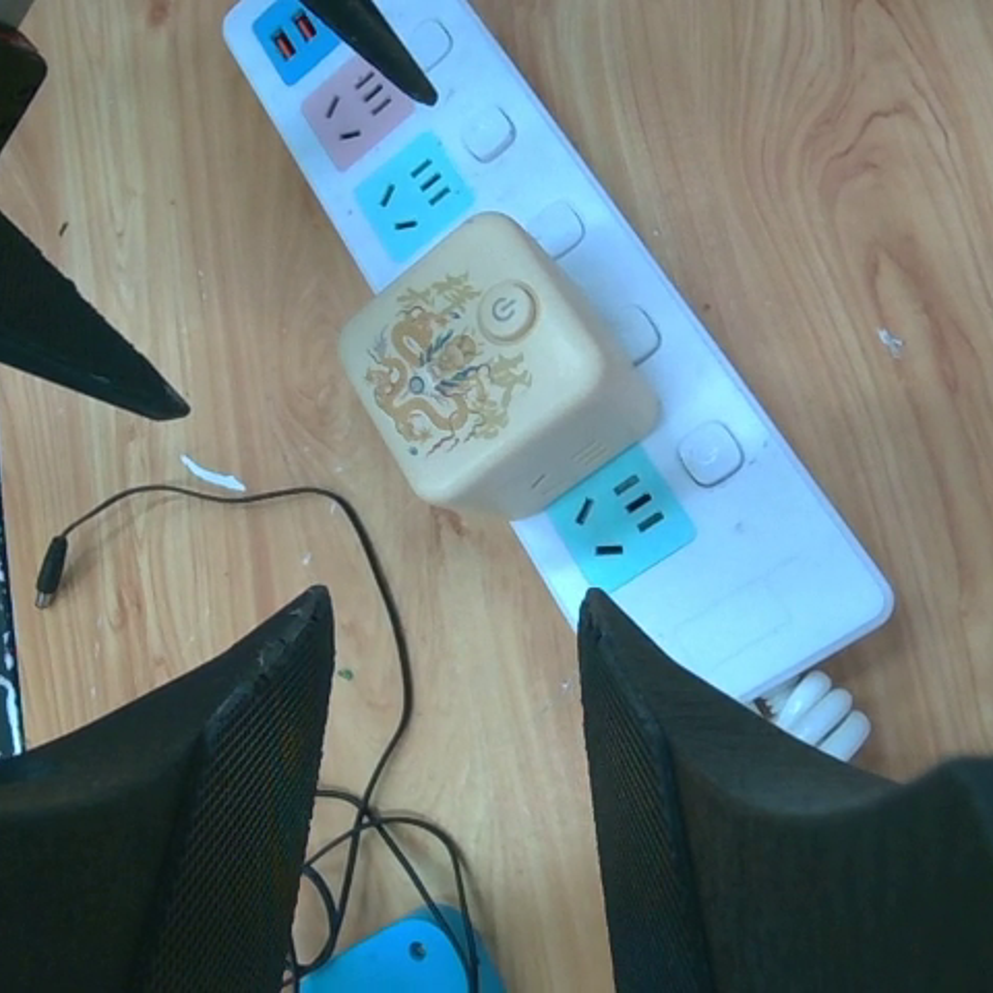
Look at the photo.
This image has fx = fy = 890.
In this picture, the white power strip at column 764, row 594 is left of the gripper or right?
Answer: Right!
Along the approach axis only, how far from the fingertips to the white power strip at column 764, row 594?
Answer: About 0.051 m, forward only.
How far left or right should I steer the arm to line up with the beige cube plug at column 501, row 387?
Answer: 0.008 m to the right to line up with the beige cube plug at column 501, row 387.
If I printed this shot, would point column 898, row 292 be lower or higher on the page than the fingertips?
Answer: Point column 898, row 292 is higher in the shot.
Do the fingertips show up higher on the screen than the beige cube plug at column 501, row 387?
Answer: No.
